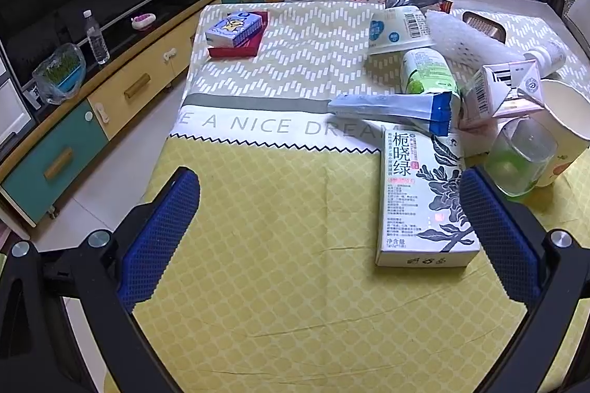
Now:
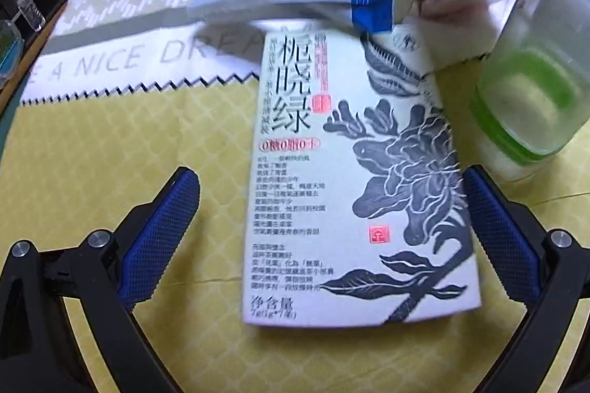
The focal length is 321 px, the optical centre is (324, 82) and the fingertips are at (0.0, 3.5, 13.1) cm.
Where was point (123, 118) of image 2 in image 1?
[283, 163]
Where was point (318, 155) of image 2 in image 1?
[413, 185]
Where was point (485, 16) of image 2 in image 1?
[491, 130]
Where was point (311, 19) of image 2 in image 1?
[405, 124]
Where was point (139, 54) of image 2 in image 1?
[288, 125]
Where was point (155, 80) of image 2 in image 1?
[304, 143]
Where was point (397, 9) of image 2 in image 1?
[450, 126]
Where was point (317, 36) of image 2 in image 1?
[410, 134]
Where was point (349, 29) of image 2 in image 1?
[425, 132]
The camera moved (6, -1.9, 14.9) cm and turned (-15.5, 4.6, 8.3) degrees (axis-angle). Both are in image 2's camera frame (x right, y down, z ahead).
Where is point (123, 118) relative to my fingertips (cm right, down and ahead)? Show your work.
Match in image 1: (283, 163)
Lens distortion: too large to triangulate
Depth by eye ~ 16.3 cm
Right of the camera ~ -12.0 cm
Down from the camera ~ 2.1 cm
Offset = (right, down, depth) - fingertips = (-12.0, 2.1, 16.3) - (0.0, 3.5, 13.1) = (-12.0, -1.4, 3.2) cm
Is that point where the fingertips would close? no
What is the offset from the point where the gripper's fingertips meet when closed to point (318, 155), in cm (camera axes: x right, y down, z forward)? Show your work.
Match in image 1: (413, 185)
Lens distortion: too large to triangulate
Depth by eye ~ 10.6 cm
Right of the camera = (x - centre x) * depth / focal length = (318 - 324) * 10.6 / 321 = -0.2 cm
Down from the camera = (y - centre y) * depth / focal length = (155 - 82) * 10.6 / 321 = 2.4 cm
Offset = (right, down, depth) - fingertips = (-0.2, 2.4, 10.6) - (0.0, 3.5, 13.1) = (-0.2, -1.1, -2.5) cm
Is that point where the fingertips would close? maybe
